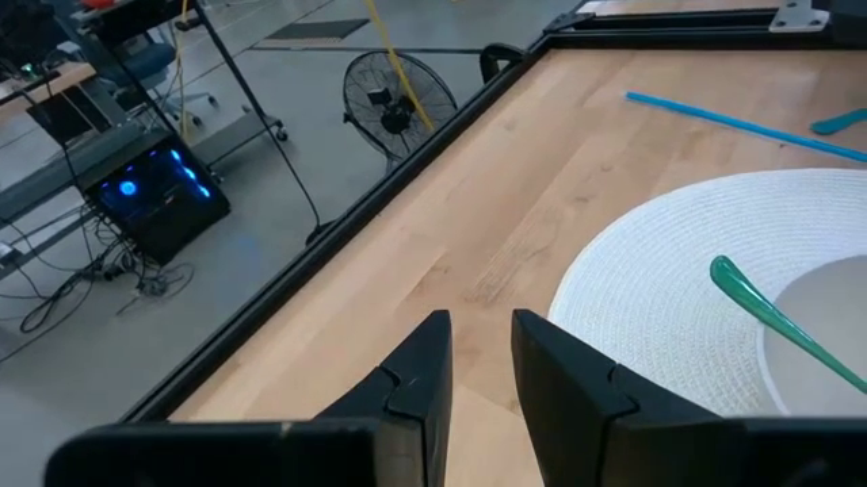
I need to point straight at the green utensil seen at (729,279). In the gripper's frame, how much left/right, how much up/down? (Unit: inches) right 5.2 and down 1.2
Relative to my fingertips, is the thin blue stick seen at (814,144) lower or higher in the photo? higher
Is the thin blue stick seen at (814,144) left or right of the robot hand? right
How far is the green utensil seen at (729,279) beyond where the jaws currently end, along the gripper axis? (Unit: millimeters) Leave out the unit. 98
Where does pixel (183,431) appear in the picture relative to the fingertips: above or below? below
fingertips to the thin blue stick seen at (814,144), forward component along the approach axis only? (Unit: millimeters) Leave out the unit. 301
